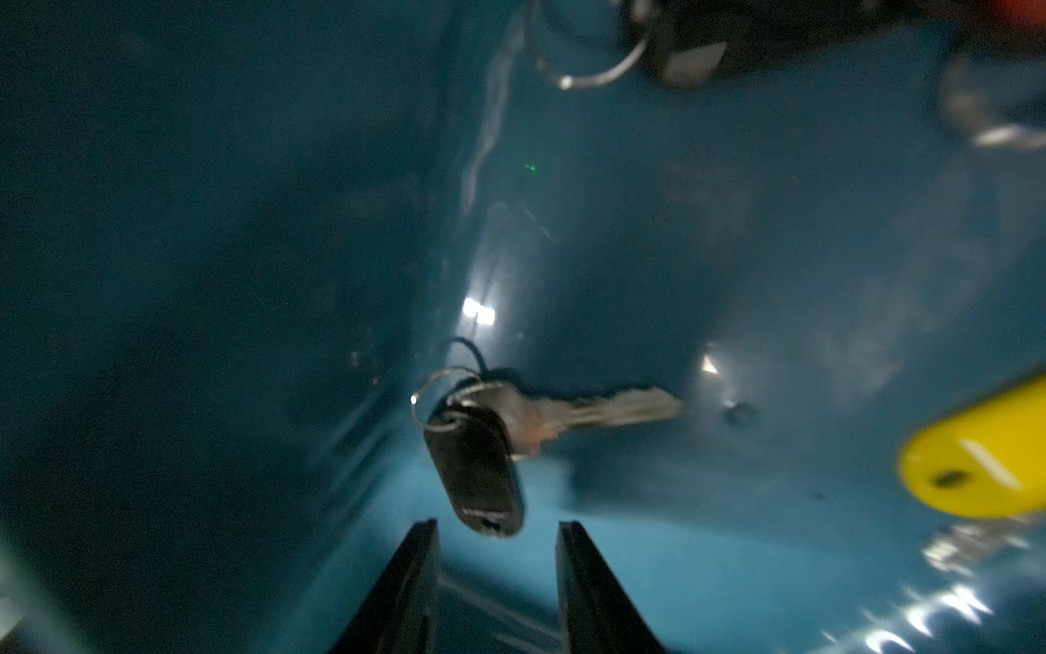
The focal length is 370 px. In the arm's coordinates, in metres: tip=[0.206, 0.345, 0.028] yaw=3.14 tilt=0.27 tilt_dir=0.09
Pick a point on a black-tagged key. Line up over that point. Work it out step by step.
Black-tagged key: pixel (475, 471)
Spot straight below the gripper: (517, 513)
Error right in the picture: about -0.012 m
Error up in the picture: about 0.013 m
Picture right, in the arm's axes = (cos(yaw), sin(yaw)) = (cos(3.14), sin(3.14)) = (-1.000, 0.002)
Picture up, in the arm's axes = (-sin(yaw), cos(yaw)) = (-0.002, -1.000)
Move = error right * picture right + error up * picture up = -0.012 * (-1.000, 0.002) + 0.013 * (-0.002, -1.000) = (0.012, -0.013) m
Goal = tip + move = (0.206, 0.345) + (0.012, -0.013) = (0.218, 0.332) m
Distance to move = sqrt(0.012^2 + (-0.013)^2) = 0.018 m
Lined up before the move (within 0.02 m)? 0.018 < 0.02, so yes
